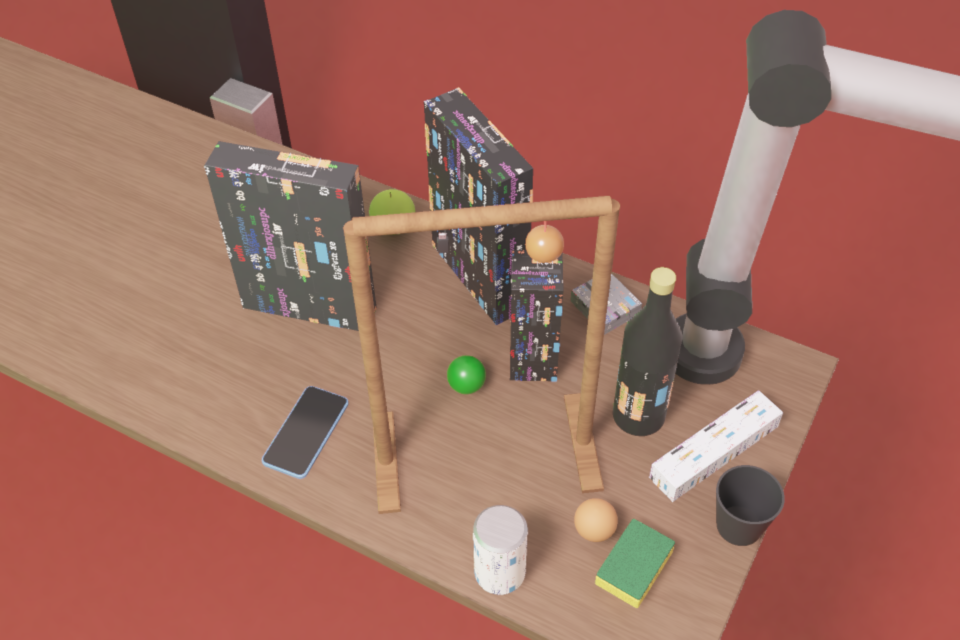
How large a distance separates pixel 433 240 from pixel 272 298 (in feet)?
0.916

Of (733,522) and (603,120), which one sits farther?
(603,120)

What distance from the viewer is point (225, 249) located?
1836mm

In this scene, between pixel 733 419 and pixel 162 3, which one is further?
pixel 162 3

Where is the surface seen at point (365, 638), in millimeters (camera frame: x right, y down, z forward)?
(-239, 664, 2356)

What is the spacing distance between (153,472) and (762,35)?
1849 millimetres

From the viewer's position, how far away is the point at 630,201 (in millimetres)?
3151

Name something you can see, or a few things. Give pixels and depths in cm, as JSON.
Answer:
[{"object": "ball", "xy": [596, 520], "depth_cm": 145.9}, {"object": "box", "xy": [288, 230], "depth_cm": 158.2}]

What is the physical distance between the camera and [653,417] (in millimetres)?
1569

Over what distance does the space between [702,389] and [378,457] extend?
483 mm

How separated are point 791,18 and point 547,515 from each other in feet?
2.311

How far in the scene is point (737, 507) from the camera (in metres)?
1.525

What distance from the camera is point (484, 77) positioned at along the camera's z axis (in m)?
3.494

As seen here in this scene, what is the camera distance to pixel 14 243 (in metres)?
1.848

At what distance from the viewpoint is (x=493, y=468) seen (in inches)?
61.87

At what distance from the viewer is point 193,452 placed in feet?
5.224

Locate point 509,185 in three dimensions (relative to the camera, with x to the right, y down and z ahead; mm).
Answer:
(40, -180, 1513)

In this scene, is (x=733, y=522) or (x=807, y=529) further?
(x=807, y=529)
